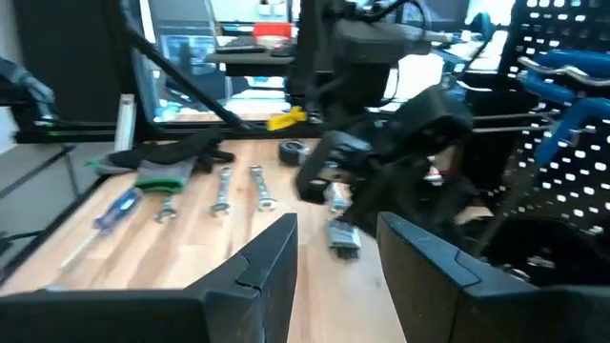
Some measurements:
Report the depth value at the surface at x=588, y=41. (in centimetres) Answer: 29
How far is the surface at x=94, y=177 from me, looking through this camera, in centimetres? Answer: 55
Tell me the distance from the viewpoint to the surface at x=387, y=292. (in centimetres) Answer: 35
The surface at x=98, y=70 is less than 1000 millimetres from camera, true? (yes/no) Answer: no
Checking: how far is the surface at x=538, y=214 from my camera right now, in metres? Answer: 0.35
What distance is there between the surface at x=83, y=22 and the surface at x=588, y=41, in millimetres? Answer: 2613
